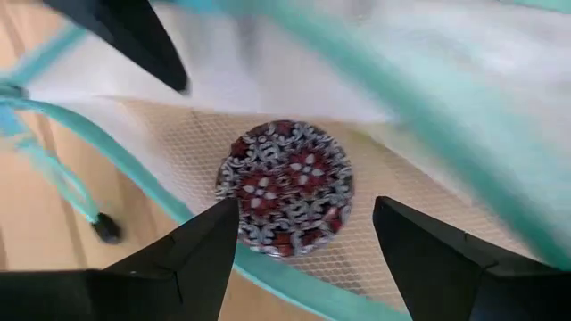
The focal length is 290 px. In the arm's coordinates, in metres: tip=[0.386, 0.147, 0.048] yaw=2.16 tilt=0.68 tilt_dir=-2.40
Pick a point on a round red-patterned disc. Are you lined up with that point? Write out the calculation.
Round red-patterned disc: at (285, 186)
Where the gripper would land, going straight down: (314, 214)
Offset right in the image: about -0.012 m
Offset up in the image: about 0.013 m
Image right, in the arm's axes = (cos(yaw), sin(yaw)) = (cos(2.16), sin(2.16)) = (-0.556, 0.831)
Image up, in the arm's axes = (-sin(yaw), cos(yaw)) = (-0.831, -0.556)
Move = offset right * image right + offset up * image up = -0.012 * (-0.556, 0.831) + 0.013 * (-0.831, -0.556) = (-0.004, -0.017) m
Target = tip + move = (0.386, 0.147) + (-0.004, -0.017) = (0.382, 0.130) m
Length of the move = sqrt((-0.004)^2 + (-0.017)^2) = 0.017 m
Lined up (within 0.02 m)? 0.017 < 0.02, so yes
